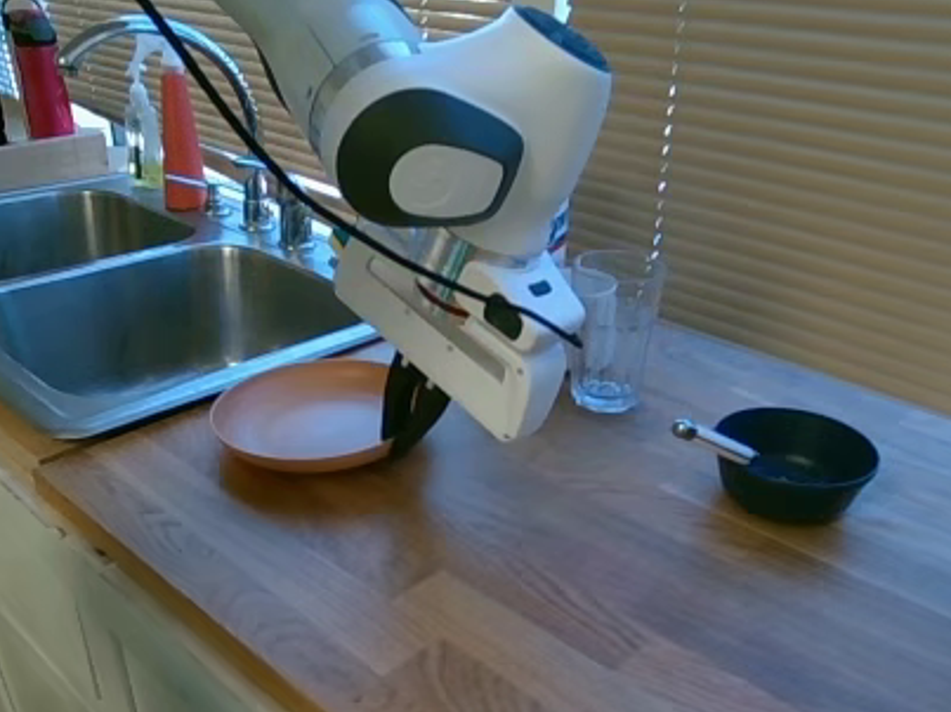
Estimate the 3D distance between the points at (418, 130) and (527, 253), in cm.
13.2
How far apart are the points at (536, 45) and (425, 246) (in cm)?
14.5
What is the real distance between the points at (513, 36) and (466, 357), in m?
0.212
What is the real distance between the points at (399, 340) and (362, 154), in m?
0.203
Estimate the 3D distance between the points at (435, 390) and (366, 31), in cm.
25.4
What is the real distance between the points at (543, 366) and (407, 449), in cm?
16.8
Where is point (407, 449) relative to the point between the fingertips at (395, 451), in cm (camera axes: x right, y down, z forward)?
1.0, -0.1, -1.5
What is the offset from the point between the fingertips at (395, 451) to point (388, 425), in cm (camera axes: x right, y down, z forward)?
-0.5, -2.0, -2.0
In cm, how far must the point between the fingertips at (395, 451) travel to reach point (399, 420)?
3.7
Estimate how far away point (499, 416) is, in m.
0.648
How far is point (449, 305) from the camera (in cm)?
63.4
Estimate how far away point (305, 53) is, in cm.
53.8
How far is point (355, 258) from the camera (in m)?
0.690
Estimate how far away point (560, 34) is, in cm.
51.5
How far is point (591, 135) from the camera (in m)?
0.554
